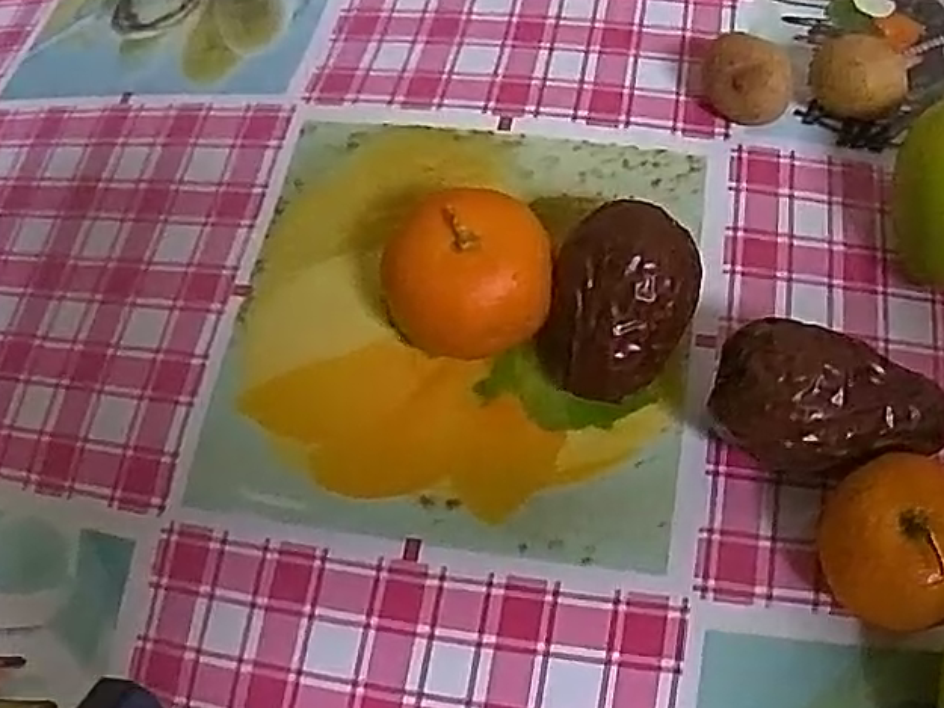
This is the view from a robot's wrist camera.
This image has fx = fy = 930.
breadth of the dark wrinkly avocado at (802, 397):
3.1 cm.
the orange at (903, 535) depth (from camera):
17.0 cm.
the dark wrinkly avocado at (802, 397) distance from lens:
18.1 cm.
